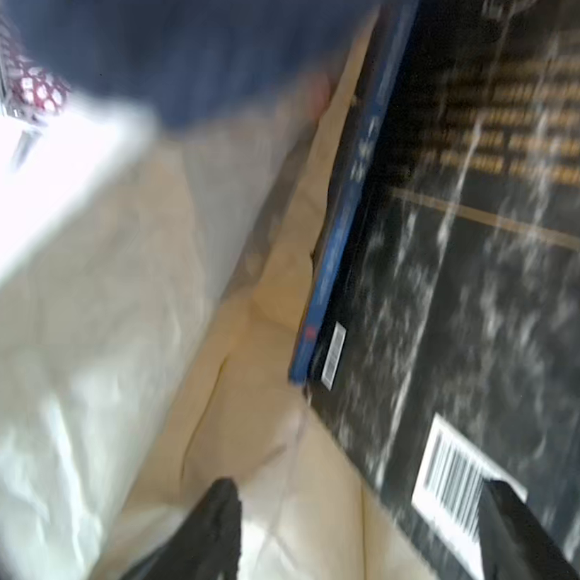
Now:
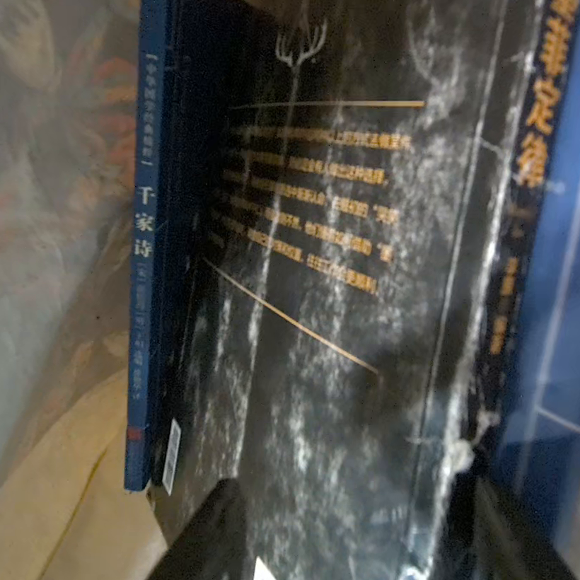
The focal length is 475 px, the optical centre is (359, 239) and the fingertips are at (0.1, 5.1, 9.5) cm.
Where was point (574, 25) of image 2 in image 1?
out of view
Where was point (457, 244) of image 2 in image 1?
out of view
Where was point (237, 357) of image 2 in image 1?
[422, 258]
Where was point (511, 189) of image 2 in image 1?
out of view
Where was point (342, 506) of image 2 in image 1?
[531, 359]
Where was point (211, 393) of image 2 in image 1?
[388, 293]
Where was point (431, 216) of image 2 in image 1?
out of view
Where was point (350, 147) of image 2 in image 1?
[563, 74]
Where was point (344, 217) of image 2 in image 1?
[553, 128]
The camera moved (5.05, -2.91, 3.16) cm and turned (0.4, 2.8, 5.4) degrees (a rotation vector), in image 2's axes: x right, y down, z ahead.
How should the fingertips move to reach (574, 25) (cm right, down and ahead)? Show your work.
Same point in image 1: out of view, so can't triangulate
Estimated depth ≈ 7.9 cm
Right of the camera ≈ 3.6 cm
Down from the camera ≈ -3.3 cm
Offset = (right, down, depth) - fingertips = (3.6, -3.3, 7.9) - (0.1, 5.1, 9.5) = (3.5, -8.4, -1.6) cm
Between the fingers? no
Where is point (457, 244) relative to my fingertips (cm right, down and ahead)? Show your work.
Same point in image 1: out of view, so can't triangulate
Estimated depth ≈ 8.4 cm
Right of the camera = (x - centre x) * depth / focal length = (457 - 359) * 8.4 / 475 = 1.7 cm
Down from the camera = (y - centre y) * depth / focal length = (244 - 239) * 8.4 / 475 = 0.1 cm
Offset = (right, down, depth) - fingertips = (1.7, 0.1, 8.4) - (0.1, 5.1, 9.5) = (1.6, -5.0, -1.1) cm
Between the fingers? no
